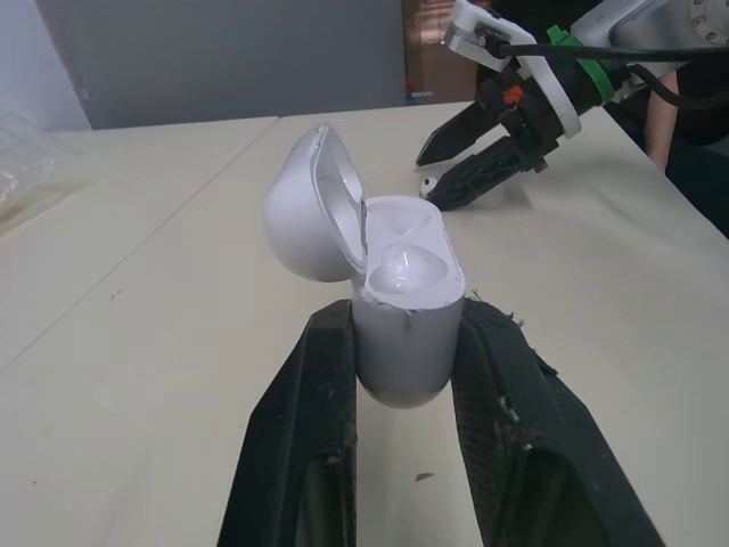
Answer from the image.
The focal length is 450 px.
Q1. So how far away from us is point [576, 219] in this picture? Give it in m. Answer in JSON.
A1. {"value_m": 0.287}

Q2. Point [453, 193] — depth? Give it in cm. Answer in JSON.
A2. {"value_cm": 30.5}

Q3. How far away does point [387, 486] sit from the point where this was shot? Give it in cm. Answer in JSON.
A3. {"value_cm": 15.6}

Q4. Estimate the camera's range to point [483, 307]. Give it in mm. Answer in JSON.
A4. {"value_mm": 86}

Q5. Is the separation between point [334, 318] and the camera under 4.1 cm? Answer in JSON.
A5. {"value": false}

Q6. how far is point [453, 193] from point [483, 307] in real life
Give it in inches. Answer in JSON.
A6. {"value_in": 9.1}

